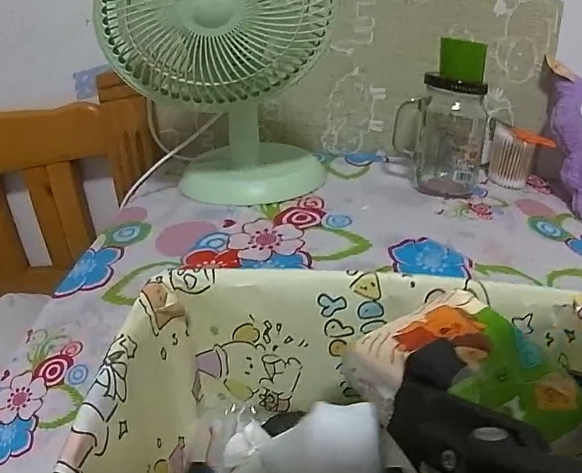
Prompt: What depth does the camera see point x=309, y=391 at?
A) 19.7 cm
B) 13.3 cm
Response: A

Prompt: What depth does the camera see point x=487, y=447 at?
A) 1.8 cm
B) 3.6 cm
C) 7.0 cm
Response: C

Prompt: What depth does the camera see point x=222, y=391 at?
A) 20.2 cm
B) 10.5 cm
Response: A

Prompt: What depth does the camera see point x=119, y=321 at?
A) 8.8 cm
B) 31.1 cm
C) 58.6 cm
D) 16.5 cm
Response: B

